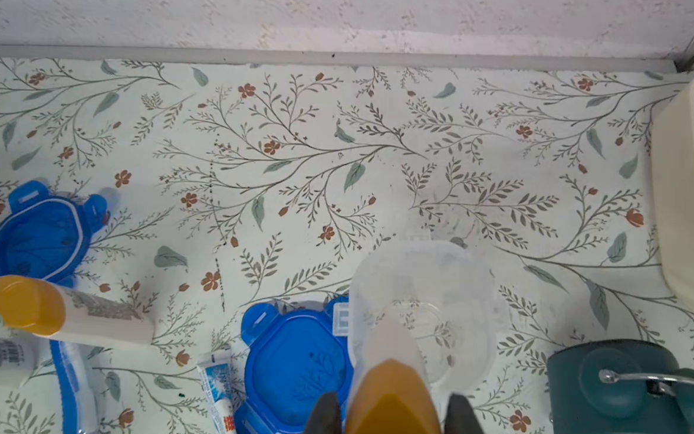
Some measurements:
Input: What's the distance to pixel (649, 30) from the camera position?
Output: 16.1 inches
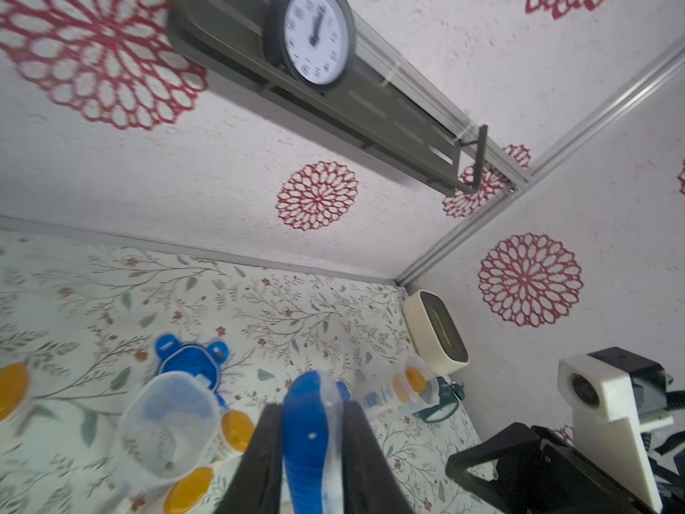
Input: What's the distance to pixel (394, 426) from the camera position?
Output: 22.4 inches
